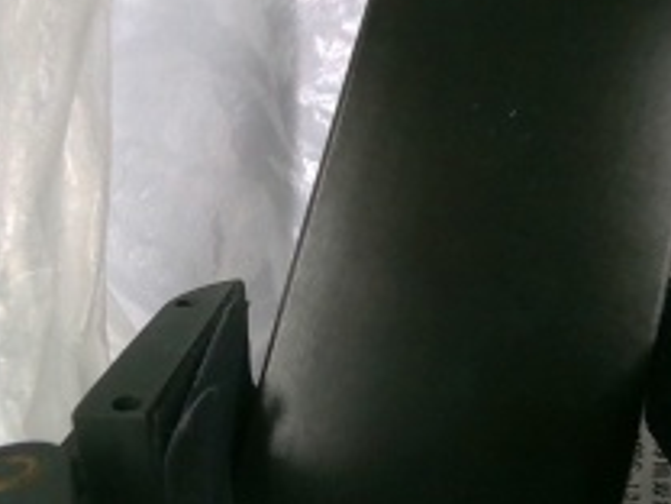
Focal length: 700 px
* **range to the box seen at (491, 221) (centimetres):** 9
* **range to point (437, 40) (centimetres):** 9
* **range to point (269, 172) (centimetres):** 15
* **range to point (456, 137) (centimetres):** 9
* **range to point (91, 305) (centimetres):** 15
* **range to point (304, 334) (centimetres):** 9
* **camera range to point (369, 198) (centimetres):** 9
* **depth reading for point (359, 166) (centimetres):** 9
